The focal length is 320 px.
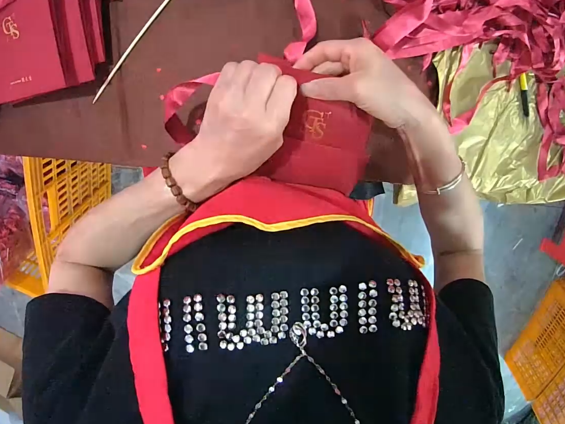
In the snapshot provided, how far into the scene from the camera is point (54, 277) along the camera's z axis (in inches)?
9.80

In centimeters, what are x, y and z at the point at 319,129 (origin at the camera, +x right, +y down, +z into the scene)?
(3.8, -8.2, 30.7)

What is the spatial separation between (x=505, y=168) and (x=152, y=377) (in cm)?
49.4

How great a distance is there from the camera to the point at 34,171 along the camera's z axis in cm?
47.8

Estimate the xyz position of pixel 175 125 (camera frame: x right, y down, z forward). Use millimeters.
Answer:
(-108, -87, 296)

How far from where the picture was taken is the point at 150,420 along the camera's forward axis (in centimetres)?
13.2

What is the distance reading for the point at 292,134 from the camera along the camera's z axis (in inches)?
12.39

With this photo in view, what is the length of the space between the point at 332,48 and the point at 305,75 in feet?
0.126

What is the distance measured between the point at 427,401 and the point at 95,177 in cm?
92.4

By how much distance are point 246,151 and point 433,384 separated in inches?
8.73

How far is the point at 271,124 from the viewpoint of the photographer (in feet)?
0.758

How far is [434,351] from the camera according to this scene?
177 mm

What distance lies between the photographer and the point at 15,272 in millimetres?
600

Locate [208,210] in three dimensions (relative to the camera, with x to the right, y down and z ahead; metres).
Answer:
(-0.050, -0.001, 0.212)

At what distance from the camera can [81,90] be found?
28.9 centimetres

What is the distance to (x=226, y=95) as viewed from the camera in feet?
0.751
